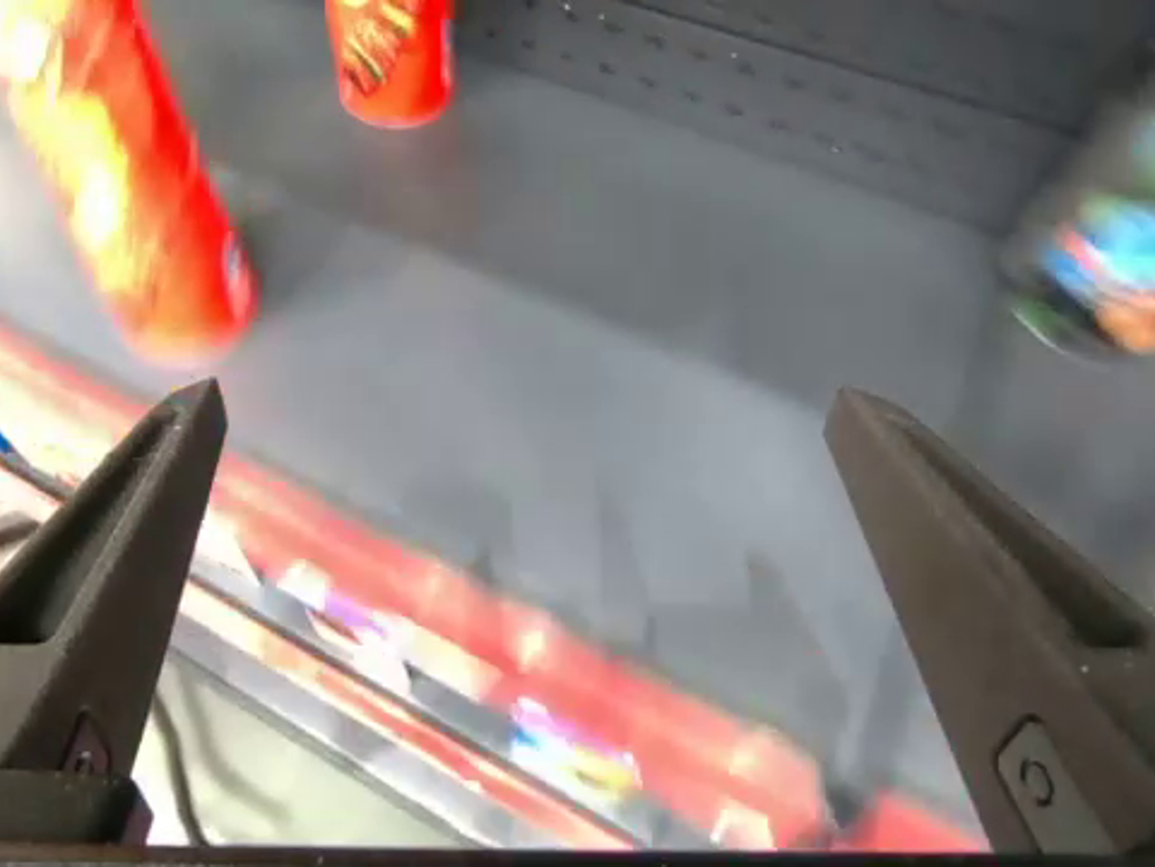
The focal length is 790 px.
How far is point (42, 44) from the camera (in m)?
0.269
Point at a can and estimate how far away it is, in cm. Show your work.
Position in the image: (378, 95)
Edges: (335, 63), (451, 63)
Size in the image = 451 - 335 = 116 px
True size ≈ 6.5 cm
Distance from the camera = focal length × true size / size in the image = 790 × 6.5 / 116 = 44.3 cm
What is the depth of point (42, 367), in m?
0.384
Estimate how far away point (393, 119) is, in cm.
46.6
